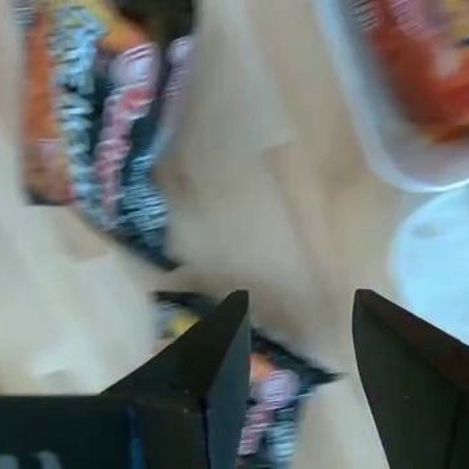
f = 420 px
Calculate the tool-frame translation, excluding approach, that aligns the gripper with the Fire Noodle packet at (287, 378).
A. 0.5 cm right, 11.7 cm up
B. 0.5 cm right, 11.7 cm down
B.
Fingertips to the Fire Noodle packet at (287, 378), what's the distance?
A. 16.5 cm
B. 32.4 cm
A.
